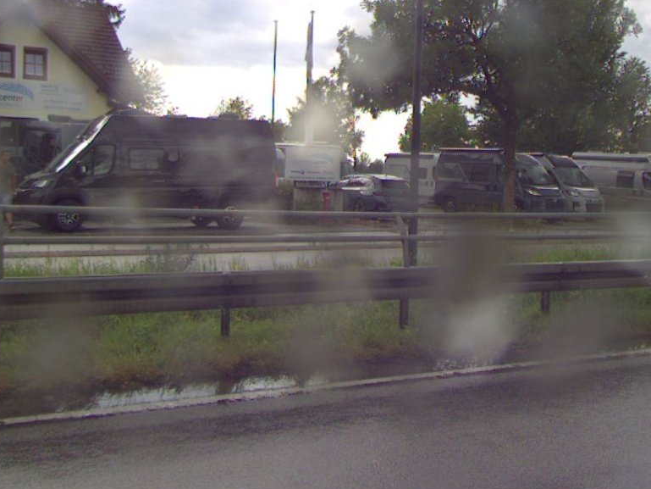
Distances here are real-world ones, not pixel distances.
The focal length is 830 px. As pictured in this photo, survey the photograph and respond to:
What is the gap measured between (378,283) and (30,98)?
26.0 metres

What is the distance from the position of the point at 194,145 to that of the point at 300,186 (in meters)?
5.23

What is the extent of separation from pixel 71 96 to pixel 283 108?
42420 mm

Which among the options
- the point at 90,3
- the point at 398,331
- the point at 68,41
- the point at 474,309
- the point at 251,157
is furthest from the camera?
the point at 90,3

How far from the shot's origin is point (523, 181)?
29.1 m

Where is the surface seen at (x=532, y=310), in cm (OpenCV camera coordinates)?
(236, 72, 951)

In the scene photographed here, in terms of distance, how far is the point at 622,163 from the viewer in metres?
33.4

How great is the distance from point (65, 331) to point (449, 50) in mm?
19547

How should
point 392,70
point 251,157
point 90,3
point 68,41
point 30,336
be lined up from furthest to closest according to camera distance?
1. point 90,3
2. point 68,41
3. point 392,70
4. point 251,157
5. point 30,336

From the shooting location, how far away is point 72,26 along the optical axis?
34485mm

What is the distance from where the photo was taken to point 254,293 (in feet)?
24.6

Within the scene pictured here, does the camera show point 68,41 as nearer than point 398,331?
No

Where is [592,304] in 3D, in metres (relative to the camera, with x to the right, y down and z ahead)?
(3.11, 0.66, 9.67)

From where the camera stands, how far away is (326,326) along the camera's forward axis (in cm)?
809

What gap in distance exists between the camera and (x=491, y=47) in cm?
2417

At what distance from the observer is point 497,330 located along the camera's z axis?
8405mm

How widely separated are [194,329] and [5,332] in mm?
1671

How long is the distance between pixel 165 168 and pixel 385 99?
10.1 m

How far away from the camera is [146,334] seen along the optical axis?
759 centimetres

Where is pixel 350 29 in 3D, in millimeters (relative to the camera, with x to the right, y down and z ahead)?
(825, -6666, 26539)

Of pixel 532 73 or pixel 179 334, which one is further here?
pixel 532 73

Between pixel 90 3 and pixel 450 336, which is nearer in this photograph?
pixel 450 336

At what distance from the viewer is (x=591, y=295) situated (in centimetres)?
1053
